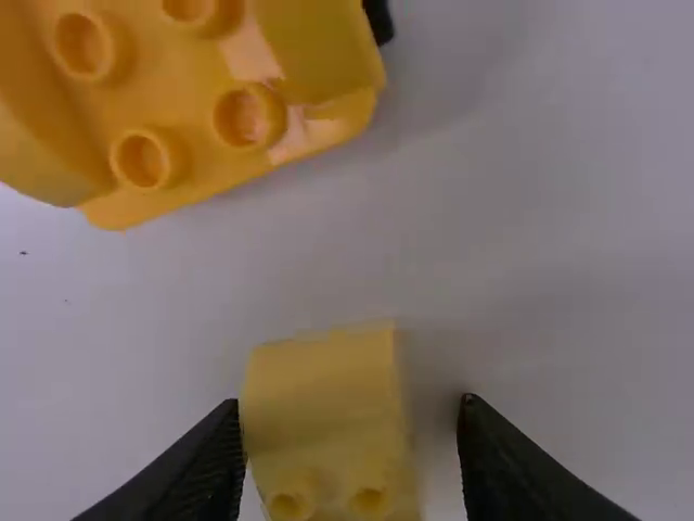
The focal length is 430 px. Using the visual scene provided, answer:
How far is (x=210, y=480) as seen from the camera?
76 mm

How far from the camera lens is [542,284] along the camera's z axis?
8.3 centimetres

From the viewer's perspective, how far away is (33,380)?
0.108 meters

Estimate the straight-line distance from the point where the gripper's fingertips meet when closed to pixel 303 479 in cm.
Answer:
1.9

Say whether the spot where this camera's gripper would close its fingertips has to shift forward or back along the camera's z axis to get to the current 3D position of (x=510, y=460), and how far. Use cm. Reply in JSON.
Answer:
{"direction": "back", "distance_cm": 2.7}

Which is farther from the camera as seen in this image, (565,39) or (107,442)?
(107,442)

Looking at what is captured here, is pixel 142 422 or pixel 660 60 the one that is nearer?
pixel 660 60

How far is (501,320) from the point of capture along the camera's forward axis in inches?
3.43

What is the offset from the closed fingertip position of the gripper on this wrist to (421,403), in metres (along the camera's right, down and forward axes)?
(0.016, -0.003, 0.002)

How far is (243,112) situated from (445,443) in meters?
0.084

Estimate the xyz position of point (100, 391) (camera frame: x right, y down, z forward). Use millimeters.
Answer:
(-63, 32, 107)

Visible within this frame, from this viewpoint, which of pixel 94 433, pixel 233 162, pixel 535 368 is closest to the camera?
pixel 233 162

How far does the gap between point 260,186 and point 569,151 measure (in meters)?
0.057

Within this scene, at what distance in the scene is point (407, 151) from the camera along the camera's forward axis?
0.077 metres

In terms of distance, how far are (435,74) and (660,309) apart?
6.3 centimetres

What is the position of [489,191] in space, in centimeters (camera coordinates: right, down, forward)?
(2.6, -1.4, 7.8)

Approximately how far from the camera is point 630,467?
0.317ft

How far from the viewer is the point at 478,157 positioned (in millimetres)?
76

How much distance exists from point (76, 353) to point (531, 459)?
0.337 ft

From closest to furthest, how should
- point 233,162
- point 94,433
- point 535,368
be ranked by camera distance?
point 233,162, point 535,368, point 94,433

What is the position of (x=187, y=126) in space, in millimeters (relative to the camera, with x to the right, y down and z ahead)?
(-24, -20, 62)

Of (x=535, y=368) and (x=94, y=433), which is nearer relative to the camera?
(x=535, y=368)

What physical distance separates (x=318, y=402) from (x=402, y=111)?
2.16 inches

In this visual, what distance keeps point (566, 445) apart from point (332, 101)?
90 millimetres

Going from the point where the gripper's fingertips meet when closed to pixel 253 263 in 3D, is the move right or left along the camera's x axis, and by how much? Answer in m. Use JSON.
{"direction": "left", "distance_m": 0.021}

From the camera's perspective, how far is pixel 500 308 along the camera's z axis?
8.6 centimetres

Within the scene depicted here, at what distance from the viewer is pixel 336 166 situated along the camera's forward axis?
80mm
